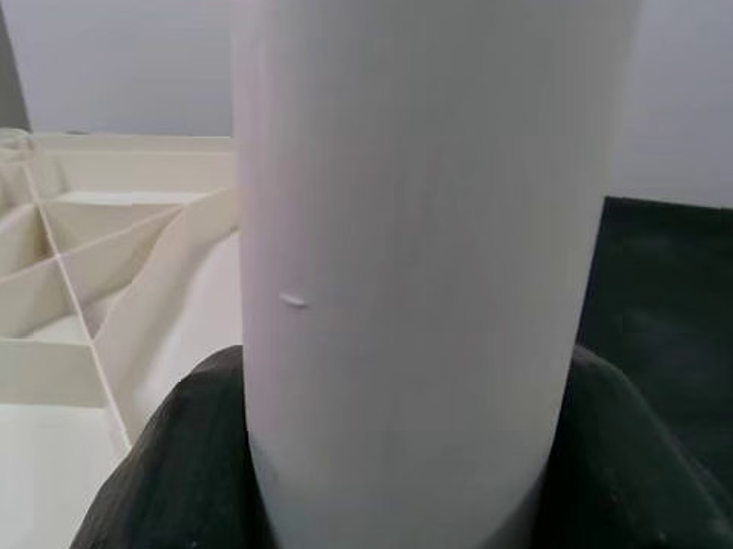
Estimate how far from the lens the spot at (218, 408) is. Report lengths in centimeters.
Depth: 7 centimeters.

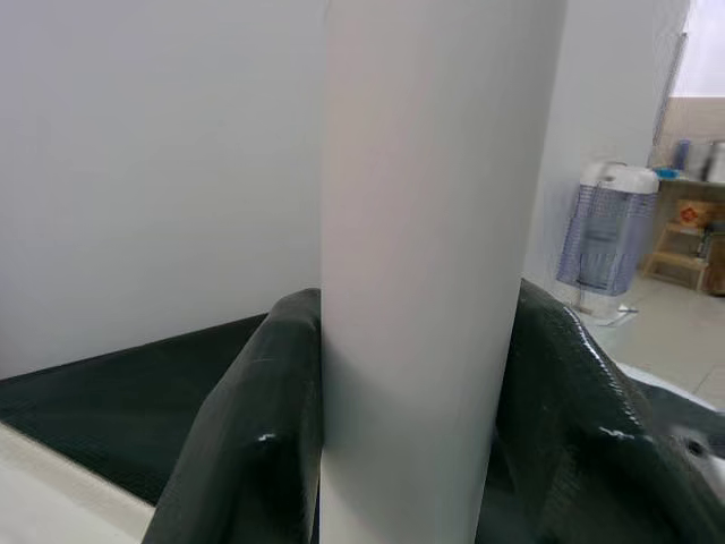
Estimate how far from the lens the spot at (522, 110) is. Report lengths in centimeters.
Depth: 6 centimeters.

